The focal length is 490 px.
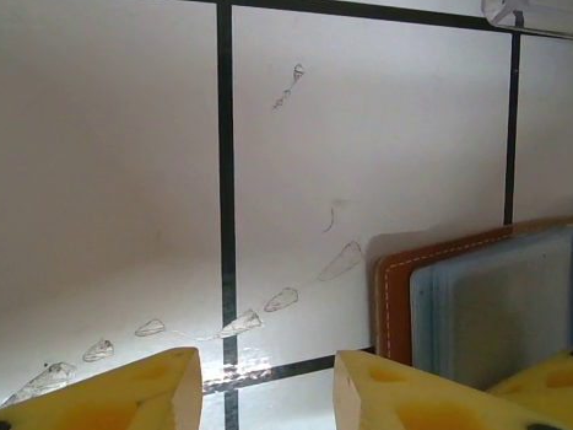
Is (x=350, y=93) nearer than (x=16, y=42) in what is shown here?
No

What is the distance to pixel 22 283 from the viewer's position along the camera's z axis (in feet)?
0.347

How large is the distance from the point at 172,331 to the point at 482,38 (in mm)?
128

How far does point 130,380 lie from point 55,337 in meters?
0.045

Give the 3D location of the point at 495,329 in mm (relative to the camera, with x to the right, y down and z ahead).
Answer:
(64, 35, 153)

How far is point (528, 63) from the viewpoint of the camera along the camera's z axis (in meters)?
0.163

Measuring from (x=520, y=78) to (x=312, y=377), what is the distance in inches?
4.62

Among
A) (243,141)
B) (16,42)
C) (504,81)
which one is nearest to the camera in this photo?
(16,42)

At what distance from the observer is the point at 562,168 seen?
0.177 meters

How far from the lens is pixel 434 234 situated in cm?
15.5

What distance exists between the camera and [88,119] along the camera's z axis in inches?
4.21

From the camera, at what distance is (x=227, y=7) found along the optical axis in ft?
0.384

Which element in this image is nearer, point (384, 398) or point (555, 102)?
point (384, 398)

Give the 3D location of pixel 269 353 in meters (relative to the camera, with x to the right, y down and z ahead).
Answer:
(-0.005, 0.038, 0.135)

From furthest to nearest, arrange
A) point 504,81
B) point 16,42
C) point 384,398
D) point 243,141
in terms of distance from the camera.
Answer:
point 504,81 > point 243,141 > point 16,42 > point 384,398

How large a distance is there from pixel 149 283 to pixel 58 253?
2.2cm

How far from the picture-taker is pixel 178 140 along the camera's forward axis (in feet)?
0.382

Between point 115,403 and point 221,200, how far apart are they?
0.062 m

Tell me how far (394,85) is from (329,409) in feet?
0.319

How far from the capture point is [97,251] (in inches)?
4.40

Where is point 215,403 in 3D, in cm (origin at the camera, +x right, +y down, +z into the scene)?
(-1.9, 5.0, 13.0)

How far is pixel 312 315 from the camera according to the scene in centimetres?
14.0

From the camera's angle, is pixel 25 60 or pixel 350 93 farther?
pixel 350 93
